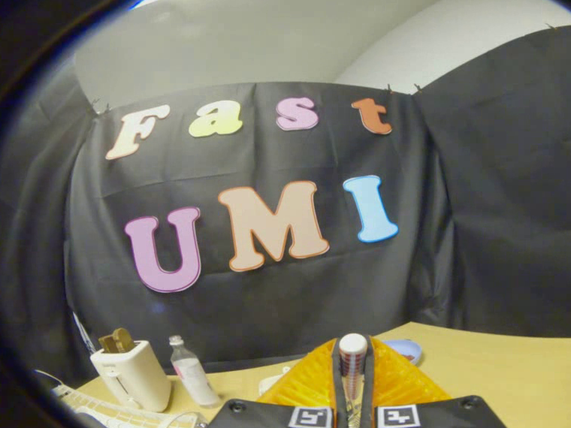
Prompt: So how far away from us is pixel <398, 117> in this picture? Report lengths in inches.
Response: 44.2

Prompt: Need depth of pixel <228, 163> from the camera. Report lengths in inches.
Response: 36.7

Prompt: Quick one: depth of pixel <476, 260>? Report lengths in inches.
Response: 29.7

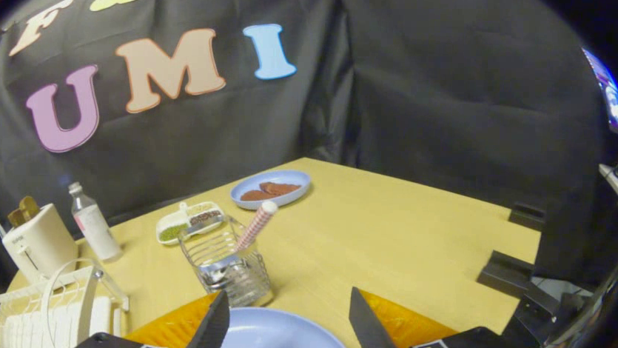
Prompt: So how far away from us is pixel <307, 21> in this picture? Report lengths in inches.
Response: 34.8

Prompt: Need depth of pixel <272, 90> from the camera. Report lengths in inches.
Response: 35.7

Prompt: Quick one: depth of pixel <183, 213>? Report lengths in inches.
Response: 21.6

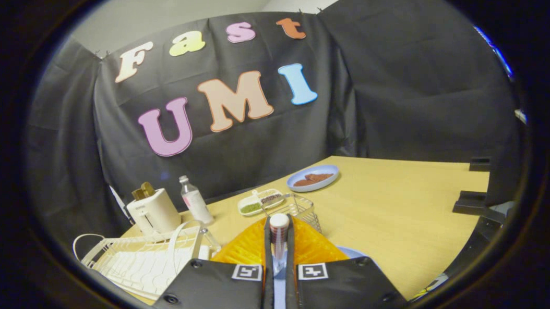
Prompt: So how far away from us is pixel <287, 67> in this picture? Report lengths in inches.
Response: 36.5

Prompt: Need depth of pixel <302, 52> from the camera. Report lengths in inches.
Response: 37.1

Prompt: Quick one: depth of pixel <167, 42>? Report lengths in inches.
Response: 26.8

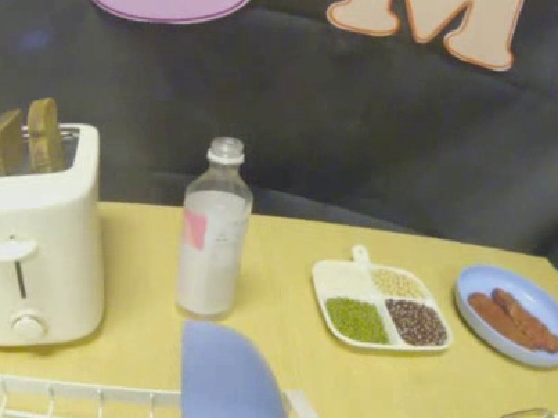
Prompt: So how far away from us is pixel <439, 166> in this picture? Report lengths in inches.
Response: 32.6

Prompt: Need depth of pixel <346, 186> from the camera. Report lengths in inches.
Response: 33.6

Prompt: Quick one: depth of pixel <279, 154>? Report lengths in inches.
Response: 32.0

